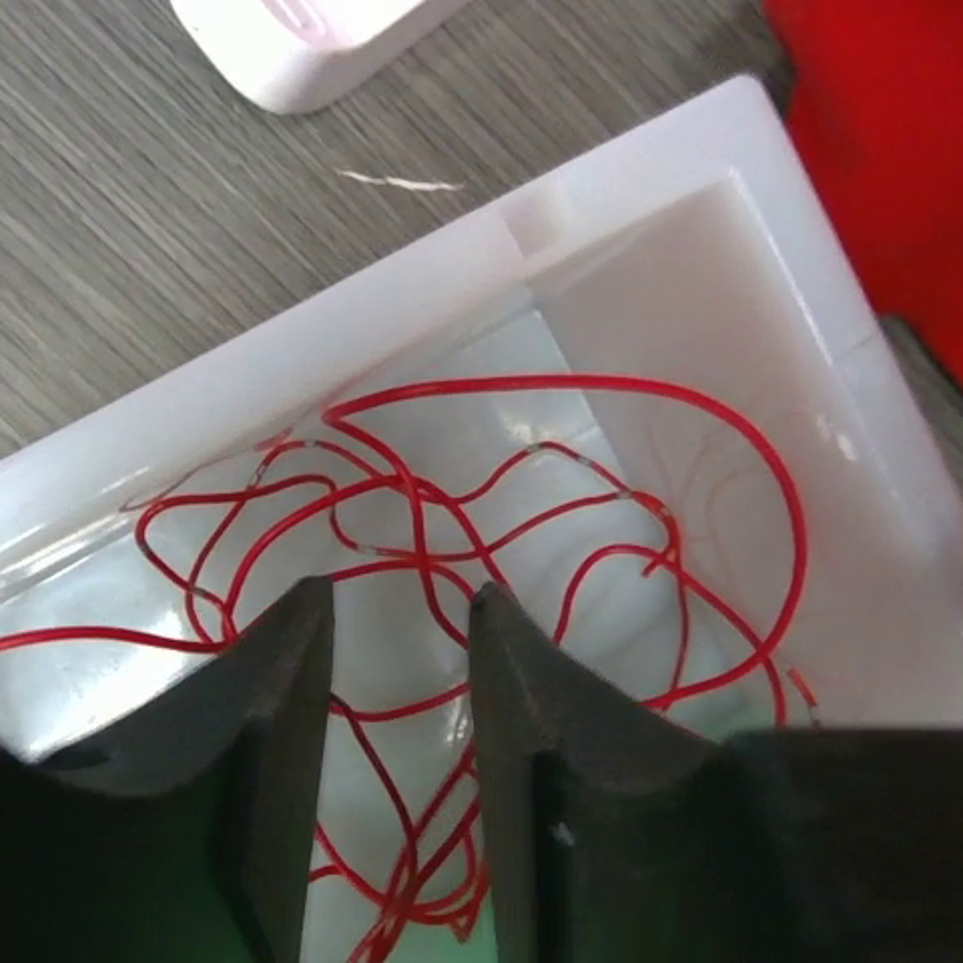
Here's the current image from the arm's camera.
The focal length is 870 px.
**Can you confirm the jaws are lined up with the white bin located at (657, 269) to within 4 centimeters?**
no

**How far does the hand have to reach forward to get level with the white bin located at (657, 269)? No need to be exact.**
1 inch

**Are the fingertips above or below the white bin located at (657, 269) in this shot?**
below

